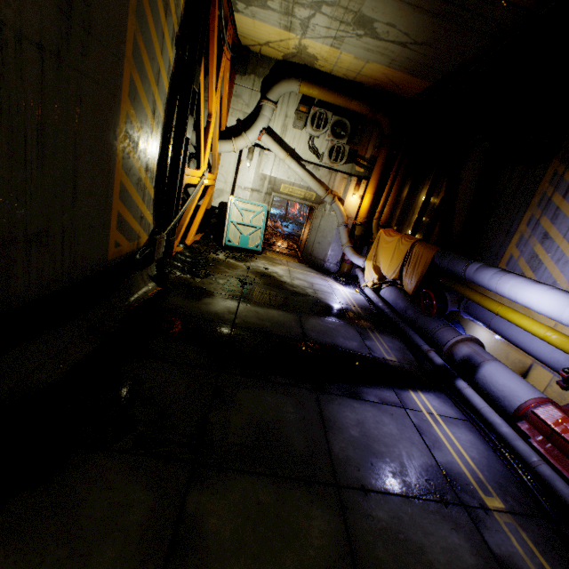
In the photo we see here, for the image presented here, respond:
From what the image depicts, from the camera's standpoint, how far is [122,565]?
1.99m

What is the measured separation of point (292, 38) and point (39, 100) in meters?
8.94

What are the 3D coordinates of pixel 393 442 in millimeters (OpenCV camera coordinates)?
(1461, 2117, 3816)

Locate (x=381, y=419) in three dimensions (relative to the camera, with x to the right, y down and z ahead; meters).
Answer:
(1.44, 1.99, 4.20)

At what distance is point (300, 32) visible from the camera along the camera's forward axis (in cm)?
836

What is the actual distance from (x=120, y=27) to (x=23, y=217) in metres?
2.66

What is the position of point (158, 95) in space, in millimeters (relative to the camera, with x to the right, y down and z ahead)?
(-2168, -3255, 4902)

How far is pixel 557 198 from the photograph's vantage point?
6.03 m

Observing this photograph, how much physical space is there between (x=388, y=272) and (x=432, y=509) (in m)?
7.59

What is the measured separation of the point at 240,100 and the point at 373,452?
12079mm

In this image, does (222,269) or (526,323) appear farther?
(222,269)

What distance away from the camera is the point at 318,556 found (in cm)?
236

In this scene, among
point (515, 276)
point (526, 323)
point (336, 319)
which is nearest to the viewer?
point (526, 323)

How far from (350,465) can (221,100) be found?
484 inches

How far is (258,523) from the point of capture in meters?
2.46

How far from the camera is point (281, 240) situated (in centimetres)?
1609

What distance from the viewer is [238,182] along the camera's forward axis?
11.4 m

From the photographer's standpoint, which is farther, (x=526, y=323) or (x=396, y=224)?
(x=396, y=224)

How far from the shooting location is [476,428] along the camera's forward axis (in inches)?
179

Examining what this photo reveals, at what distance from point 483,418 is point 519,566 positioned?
2.22 meters

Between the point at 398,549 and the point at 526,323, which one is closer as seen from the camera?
the point at 398,549

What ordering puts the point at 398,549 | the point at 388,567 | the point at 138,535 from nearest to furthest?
the point at 138,535 < the point at 388,567 < the point at 398,549

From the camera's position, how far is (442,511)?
120 inches
